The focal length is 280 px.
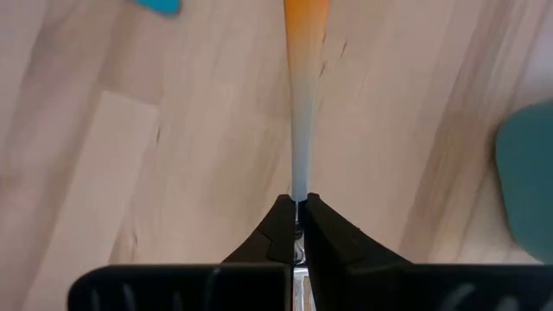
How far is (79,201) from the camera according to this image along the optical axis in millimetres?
195

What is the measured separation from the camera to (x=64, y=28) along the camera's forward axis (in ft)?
0.624

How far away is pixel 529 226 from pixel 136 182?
0.924 feet

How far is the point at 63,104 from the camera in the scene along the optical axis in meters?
0.192

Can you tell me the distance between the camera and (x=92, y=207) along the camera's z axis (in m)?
0.196

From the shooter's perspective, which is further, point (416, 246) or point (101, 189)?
point (416, 246)

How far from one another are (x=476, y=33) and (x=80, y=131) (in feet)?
0.998

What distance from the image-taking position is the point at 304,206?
0.323 feet

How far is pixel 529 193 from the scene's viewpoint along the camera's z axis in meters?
0.189

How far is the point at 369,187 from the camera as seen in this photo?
0.213 m

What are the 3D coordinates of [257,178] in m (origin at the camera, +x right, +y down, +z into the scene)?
(-0.013, 0.015, 0.205)

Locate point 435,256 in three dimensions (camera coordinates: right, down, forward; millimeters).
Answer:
(127, 78, 220)

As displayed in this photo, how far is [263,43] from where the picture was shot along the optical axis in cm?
20.2

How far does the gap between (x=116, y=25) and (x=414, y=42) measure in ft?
0.715

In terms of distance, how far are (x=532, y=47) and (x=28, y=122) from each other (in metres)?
0.381

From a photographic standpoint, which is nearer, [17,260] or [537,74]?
[17,260]
